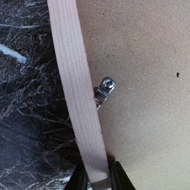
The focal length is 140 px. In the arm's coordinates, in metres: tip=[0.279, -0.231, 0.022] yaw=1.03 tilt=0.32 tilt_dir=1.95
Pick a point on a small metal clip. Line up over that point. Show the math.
Small metal clip: at (105, 89)
Where the gripper would land: (99, 167)
Offset right in the picture ≈ 0.006 m
Offset up in the picture ≈ 0.058 m
Picture right, in the arm's axes = (cos(yaw), sin(yaw)) = (cos(1.03), sin(1.03)) = (0.515, 0.857)
Picture up, in the arm's axes = (-sin(yaw), cos(yaw)) = (-0.857, 0.515)
Move = offset right × picture right + offset up × picture up = 0.006 × (0.515, 0.857) + 0.058 × (-0.857, 0.515) = (-0.047, 0.035) m
Goal = tip + move = (0.279, -0.231) + (-0.047, 0.035) = (0.232, -0.196) m
Length of the move = √((-0.047)² + 0.035²) = 0.059 m
Lined up before the move (within 0.02 m)? 0.059 ≥ 0.02, so no
